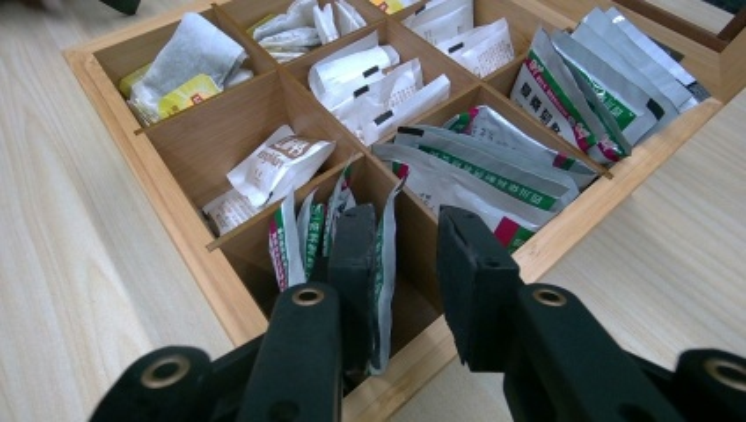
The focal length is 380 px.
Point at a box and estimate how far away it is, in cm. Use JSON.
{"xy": [182, 153], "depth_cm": 18.4}
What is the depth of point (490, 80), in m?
0.183
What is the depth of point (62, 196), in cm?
23.4
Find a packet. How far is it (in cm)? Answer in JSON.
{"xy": [280, 166], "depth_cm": 17.5}
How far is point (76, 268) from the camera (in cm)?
21.0
